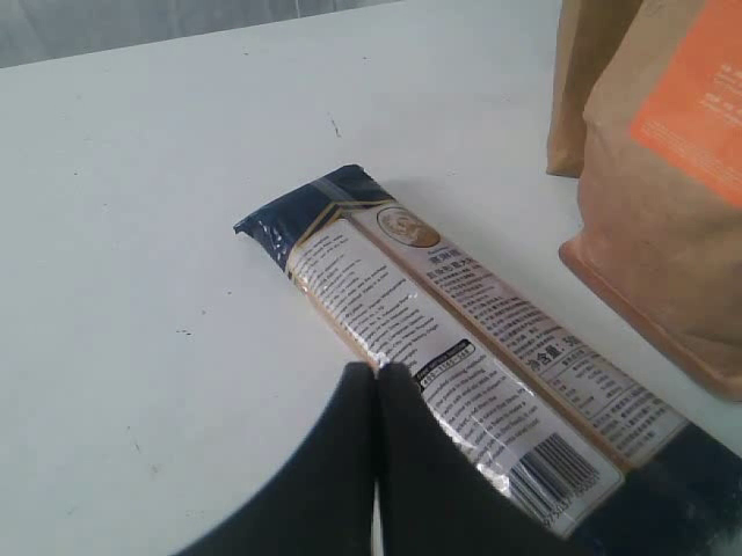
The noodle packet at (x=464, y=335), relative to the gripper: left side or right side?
I'd say right.

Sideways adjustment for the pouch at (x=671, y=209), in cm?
From here, 12.9 cm right.

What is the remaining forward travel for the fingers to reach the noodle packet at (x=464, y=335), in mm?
138 mm ahead.

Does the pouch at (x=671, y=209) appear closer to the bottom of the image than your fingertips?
Nope.

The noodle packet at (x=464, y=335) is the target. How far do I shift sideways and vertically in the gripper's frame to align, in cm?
You'd move 4.3 cm right and 5.9 cm down.

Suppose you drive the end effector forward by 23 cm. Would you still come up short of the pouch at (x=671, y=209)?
nope

